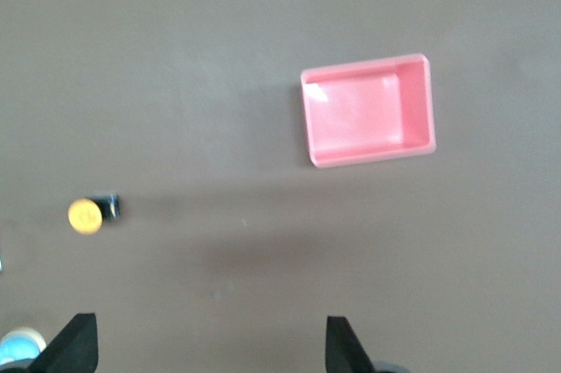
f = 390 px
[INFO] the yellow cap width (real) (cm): 3.8
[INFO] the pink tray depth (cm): 51.4
